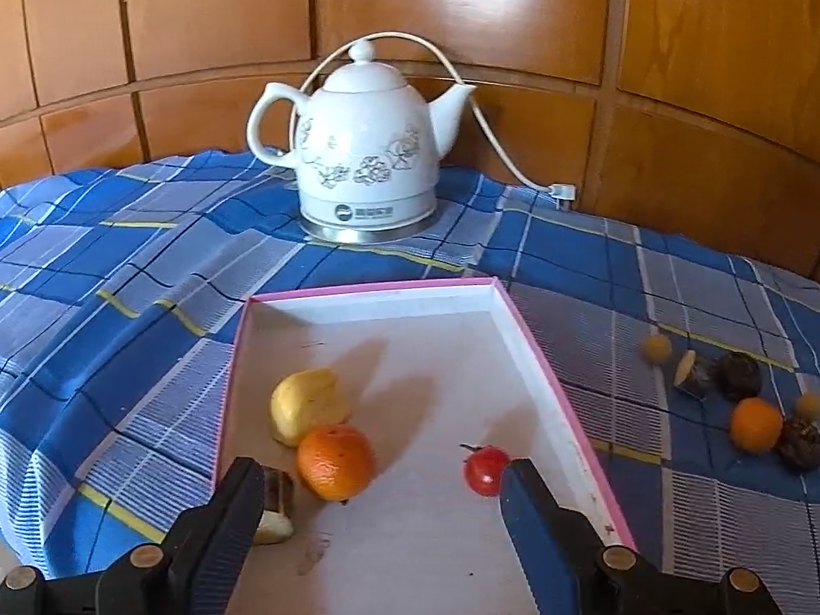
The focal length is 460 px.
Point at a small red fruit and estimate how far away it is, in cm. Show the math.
Pixel: (485, 470)
Edge pixels: (475, 493), (492, 446)
Size in pixels = sqrt((492 - 475)**2 + (493 - 446)**2) = 50 px
Physical size ~ 2.5 cm
Distance from the camera = focal length * physical size / size in pixels = 460 * 2.5 / 50 = 23.0 cm
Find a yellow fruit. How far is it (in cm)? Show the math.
Pixel: (305, 406)
Edge pixels: (269, 423), (337, 386)
Size in pixels = sqrt((337 - 269)**2 + (423 - 386)**2) = 77 px
Physical size ~ 4.4 cm
Distance from the camera = focal length * physical size / size in pixels = 460 * 4.4 / 77 = 26.3 cm
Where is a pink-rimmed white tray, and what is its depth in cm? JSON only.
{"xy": [369, 290], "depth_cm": 33.0}
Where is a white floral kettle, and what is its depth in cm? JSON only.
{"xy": [362, 160], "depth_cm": 39.3}
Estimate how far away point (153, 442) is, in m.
0.255
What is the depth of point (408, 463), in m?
0.245
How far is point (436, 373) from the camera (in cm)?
29.8
